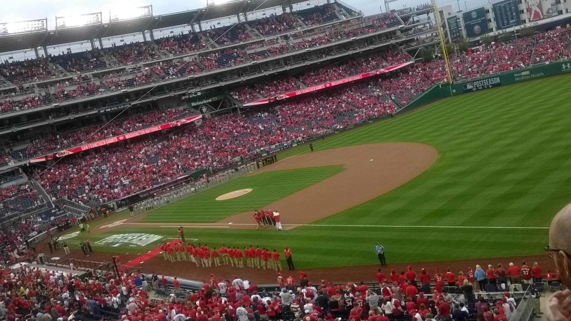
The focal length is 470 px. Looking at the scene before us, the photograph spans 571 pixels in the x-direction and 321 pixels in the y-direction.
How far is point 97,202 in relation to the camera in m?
45.7

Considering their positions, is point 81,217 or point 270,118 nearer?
point 81,217

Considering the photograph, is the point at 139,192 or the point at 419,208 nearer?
the point at 419,208

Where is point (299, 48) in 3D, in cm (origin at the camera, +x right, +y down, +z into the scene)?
(204, -1619, 6824)

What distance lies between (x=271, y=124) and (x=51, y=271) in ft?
123

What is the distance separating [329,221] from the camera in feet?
79.9

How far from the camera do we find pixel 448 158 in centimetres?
2904

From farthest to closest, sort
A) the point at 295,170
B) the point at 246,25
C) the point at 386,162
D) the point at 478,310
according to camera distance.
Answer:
1. the point at 246,25
2. the point at 295,170
3. the point at 386,162
4. the point at 478,310

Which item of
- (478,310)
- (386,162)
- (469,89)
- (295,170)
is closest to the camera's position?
(478,310)

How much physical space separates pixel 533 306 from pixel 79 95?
54.7 m

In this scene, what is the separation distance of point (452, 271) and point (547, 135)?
16.5 meters

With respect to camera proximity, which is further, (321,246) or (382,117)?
(382,117)

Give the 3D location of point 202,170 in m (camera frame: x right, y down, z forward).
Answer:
(-8.81, 1.04, 49.85)

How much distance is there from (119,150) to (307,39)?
3190 cm

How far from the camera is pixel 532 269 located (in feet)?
40.7

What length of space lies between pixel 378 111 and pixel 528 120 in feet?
90.3

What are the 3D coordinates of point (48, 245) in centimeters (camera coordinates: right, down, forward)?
(-1839, 657, 3669)

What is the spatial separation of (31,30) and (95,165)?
17.9 m

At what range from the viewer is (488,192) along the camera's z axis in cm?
2097

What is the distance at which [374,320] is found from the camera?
33.8ft

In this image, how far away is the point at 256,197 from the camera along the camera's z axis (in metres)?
34.2

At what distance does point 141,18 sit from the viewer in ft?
201

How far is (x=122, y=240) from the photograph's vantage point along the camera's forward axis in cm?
3233
